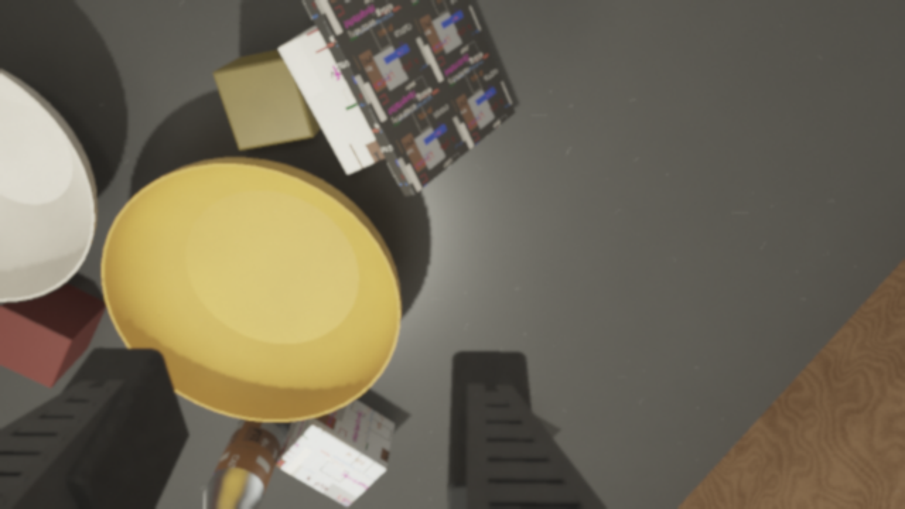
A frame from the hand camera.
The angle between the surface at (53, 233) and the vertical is 43 deg.
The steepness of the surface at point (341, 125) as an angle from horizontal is 0 deg.
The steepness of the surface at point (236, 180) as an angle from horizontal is 32 deg.
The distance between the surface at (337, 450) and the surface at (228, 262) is 7 inches.
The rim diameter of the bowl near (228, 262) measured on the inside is 8 inches.
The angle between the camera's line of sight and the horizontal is 63 deg.
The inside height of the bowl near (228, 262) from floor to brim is 2 inches.
